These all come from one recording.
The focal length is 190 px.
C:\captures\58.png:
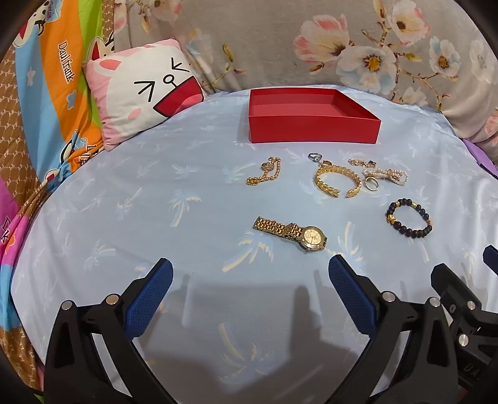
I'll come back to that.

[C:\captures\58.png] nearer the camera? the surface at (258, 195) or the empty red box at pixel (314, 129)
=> The surface at (258, 195)
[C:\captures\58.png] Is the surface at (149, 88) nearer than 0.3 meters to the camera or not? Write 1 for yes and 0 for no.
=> 0
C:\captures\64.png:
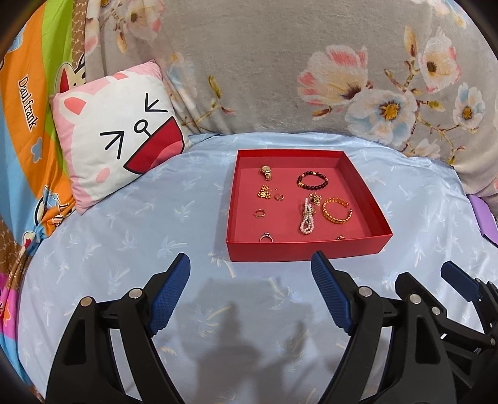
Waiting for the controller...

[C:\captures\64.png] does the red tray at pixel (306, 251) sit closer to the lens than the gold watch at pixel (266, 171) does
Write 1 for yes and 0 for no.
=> 1
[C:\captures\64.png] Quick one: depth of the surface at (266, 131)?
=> 0.530 meters
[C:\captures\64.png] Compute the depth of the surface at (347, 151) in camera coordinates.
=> 0.425 meters
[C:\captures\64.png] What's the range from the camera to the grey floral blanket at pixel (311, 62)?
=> 0.341 meters
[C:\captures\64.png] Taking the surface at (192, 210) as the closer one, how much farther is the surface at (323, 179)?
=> 0.052 meters
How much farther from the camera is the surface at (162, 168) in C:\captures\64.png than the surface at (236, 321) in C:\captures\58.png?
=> 0.319 meters
